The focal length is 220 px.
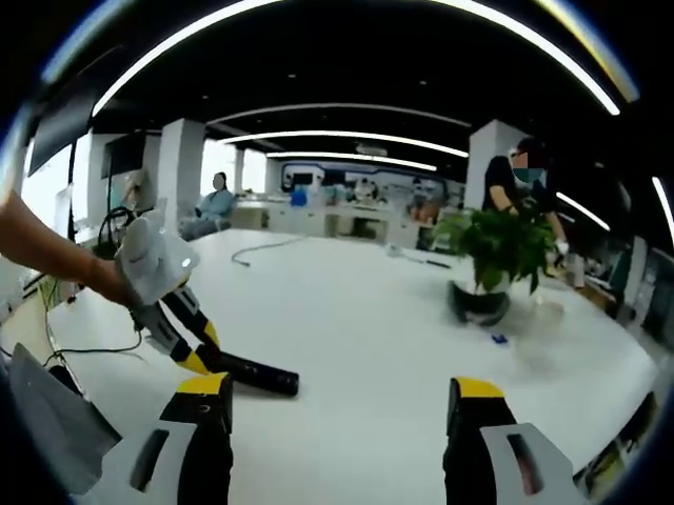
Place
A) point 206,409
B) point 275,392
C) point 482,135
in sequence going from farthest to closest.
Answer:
point 482,135, point 275,392, point 206,409

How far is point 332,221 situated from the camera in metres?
3.276

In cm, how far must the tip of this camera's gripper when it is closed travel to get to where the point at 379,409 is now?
18.1

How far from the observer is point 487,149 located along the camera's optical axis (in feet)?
7.533

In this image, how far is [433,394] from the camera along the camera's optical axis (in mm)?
275

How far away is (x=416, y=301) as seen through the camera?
0.570m

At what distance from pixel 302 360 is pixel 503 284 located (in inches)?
19.35

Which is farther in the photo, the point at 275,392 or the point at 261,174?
the point at 261,174

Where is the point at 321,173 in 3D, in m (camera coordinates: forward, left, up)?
(5.056, 0.416, 2.415)

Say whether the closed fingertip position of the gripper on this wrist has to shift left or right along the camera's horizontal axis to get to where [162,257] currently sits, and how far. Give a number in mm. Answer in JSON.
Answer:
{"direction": "left", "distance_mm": 164}

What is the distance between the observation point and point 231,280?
58.2cm

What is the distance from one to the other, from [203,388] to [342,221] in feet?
14.359

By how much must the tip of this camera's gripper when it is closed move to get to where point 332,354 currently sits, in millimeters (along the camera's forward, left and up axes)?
(226, 22, -82)

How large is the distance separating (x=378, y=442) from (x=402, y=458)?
0.037 meters

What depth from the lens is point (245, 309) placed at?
1.474ft

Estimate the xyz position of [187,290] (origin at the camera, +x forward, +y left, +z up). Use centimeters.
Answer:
(23.4, 19.0, -2.4)

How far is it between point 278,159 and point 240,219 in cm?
253.3

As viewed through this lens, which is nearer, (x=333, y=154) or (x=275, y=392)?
(x=275, y=392)

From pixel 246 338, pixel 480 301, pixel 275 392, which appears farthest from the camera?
pixel 480 301

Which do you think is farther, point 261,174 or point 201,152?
point 261,174

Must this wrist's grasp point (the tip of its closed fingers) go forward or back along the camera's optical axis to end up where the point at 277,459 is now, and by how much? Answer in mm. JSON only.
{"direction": "forward", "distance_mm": 41}

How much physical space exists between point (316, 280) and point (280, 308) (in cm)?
18.8

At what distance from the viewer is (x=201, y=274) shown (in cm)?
59.7

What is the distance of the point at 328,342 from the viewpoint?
38.2 cm

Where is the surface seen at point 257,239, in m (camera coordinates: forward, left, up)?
(1.065, 0.410, 0.164)

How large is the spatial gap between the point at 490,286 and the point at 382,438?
17.71 inches

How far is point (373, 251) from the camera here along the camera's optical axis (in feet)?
3.343
